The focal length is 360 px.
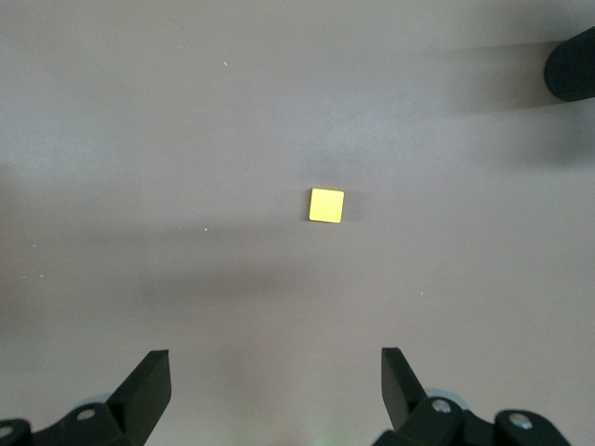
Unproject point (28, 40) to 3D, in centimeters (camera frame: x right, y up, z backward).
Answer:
(-44.3, 30.1, -58.3)

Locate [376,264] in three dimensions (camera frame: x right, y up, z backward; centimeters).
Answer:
(13.2, -6.9, -62.5)

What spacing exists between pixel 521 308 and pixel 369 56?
19.97 inches

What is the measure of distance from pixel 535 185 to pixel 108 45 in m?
0.744

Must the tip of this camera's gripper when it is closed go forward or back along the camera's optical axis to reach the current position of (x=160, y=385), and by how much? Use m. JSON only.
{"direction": "back", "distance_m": 0.023}

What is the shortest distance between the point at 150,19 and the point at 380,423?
813 mm

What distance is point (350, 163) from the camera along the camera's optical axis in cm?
60.1

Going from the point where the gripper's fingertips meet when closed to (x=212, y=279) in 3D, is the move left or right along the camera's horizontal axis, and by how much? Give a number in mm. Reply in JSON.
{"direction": "left", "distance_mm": 144}

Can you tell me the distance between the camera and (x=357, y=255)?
624 mm

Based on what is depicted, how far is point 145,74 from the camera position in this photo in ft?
1.924

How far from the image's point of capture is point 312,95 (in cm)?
58.5

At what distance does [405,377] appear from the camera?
0.123 meters

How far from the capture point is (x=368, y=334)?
645 millimetres

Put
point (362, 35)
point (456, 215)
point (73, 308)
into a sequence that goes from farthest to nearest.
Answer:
point (73, 308) > point (456, 215) > point (362, 35)

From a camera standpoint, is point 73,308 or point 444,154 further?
point 73,308

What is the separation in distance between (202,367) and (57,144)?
467mm

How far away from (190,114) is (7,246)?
407 millimetres

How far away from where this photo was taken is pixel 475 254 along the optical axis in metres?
0.618

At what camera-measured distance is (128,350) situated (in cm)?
66.2

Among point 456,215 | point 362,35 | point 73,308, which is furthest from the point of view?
point 73,308

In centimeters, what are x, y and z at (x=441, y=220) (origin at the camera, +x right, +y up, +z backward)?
(24.0, 0.6, -61.1)

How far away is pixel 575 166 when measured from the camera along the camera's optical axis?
59.1cm

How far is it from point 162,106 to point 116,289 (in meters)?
0.333

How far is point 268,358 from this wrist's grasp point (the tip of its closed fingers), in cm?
52.9

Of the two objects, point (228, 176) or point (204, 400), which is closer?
point (228, 176)

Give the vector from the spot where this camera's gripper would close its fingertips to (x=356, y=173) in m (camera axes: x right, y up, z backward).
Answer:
(0.106, 0.145, -0.439)

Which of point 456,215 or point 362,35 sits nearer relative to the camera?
point 362,35
